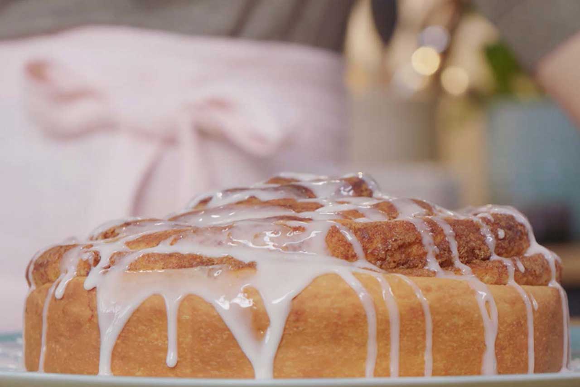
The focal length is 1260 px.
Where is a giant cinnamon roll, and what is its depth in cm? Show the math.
Pixel: (300, 287)
Endpoints: (28, 296), (560, 287)
Size in the image = √((560 - 28)² + (296 - 287)²) = 532 px
Physical size ≈ 23.5 cm
Depth = focal length × physical size / size in the image = 1260 × 23.5 / 532 = 55.7 cm
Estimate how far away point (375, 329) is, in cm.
54.3
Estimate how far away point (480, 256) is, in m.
0.585
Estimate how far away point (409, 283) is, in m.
0.551
